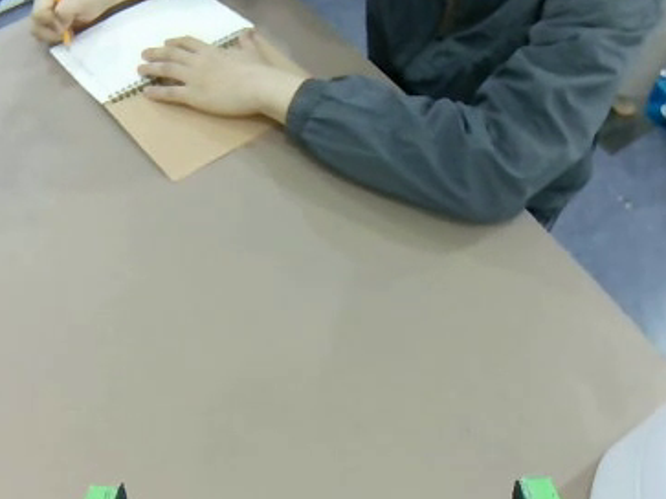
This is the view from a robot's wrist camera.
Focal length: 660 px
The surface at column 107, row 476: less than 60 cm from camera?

yes

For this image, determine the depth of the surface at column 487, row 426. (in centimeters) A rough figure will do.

Roughly 52 cm.

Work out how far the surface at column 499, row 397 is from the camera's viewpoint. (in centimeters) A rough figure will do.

Close to 54 cm.

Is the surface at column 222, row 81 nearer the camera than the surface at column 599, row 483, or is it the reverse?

the surface at column 599, row 483

